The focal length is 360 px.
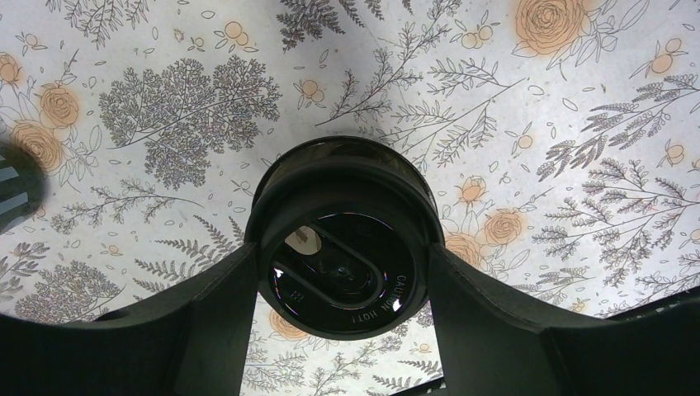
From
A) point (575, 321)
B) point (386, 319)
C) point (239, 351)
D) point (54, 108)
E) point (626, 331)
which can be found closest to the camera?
point (626, 331)

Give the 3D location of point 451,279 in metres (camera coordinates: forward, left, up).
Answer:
(0.113, -0.032, -0.025)

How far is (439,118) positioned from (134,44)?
0.684 ft

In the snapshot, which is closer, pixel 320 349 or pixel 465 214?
pixel 465 214

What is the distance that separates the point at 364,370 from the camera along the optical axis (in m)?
0.321

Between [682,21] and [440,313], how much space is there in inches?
9.26

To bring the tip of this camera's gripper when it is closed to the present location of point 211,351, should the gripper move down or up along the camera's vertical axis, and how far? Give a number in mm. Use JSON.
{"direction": "down", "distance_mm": 21}

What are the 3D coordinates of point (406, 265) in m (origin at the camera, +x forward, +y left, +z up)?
(0.142, -0.022, -0.025)

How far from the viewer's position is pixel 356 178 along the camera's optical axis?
137mm

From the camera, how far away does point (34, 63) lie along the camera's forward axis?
0.242 m

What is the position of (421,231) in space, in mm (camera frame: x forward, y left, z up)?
(140, -27, -12)

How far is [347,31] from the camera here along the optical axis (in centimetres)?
22.3

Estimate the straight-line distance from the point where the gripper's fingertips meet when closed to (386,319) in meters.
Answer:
0.036

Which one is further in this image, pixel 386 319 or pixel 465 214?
pixel 465 214

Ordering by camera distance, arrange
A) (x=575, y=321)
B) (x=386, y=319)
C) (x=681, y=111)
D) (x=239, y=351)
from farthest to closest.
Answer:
(x=681, y=111) > (x=386, y=319) > (x=239, y=351) > (x=575, y=321)

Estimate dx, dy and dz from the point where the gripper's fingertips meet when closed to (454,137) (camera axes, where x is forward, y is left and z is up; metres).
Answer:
(0.093, -0.072, 0.063)

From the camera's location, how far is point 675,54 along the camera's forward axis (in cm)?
21.6

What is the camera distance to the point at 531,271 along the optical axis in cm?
27.5

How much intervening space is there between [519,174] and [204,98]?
0.740 feet

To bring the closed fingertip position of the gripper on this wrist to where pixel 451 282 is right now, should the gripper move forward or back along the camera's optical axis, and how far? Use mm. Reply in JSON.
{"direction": "back", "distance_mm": 36}

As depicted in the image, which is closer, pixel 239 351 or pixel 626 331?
pixel 626 331

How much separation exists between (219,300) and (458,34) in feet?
0.676

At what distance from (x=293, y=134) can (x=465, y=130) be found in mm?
118

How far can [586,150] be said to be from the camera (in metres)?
0.239

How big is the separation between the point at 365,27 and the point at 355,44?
0.012m

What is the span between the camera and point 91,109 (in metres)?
0.251

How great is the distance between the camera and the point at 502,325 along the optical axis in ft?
0.251
